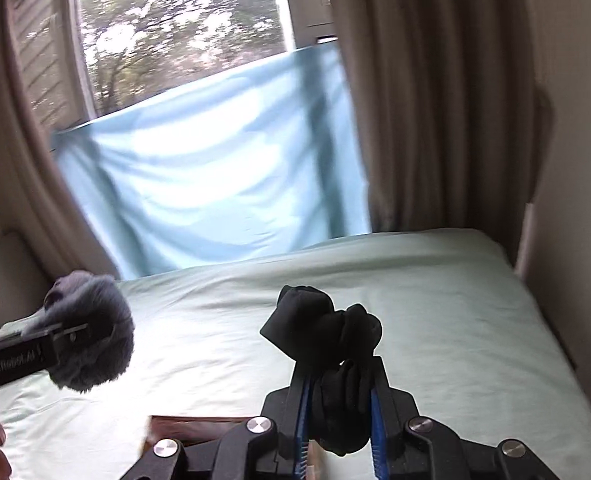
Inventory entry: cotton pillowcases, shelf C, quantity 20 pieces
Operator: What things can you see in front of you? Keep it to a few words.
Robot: Window, curtains, light blue cloth, pale surface, dark bunched fabric, grey bunched item, gripper fingers.
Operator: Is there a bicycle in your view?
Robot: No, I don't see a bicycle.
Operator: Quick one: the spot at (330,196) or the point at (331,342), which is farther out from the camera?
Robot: The spot at (330,196)
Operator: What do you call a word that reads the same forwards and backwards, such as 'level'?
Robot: A word that reads the same in both directions is called a palindrome.
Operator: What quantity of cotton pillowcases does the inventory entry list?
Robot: The entry lists 20 pieces.
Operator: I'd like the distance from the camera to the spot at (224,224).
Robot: 1214 millimeters
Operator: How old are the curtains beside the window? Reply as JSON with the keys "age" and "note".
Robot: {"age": null, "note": "The photo can't show how old the curtains are."}
